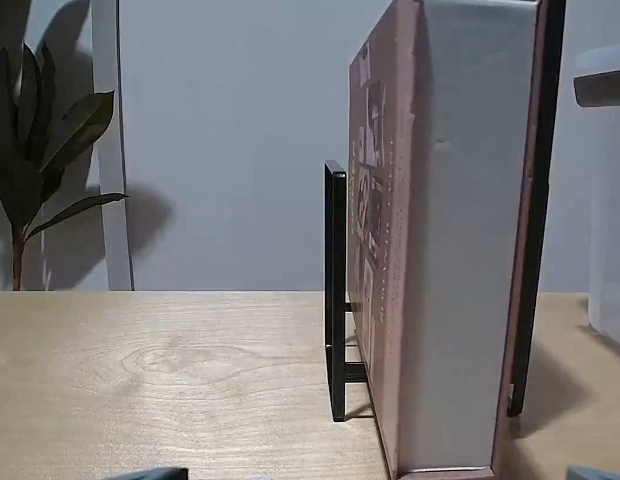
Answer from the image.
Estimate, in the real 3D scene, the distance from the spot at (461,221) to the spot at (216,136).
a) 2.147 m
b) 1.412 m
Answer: b) 1.412 m
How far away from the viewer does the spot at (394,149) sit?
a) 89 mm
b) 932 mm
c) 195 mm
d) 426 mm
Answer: c) 195 mm
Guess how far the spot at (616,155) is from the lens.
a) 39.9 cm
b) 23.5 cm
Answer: a) 39.9 cm
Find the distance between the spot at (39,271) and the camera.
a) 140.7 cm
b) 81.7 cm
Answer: a) 140.7 cm
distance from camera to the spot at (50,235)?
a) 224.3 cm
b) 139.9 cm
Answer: b) 139.9 cm
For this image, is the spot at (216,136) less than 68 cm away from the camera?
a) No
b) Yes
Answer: a) No
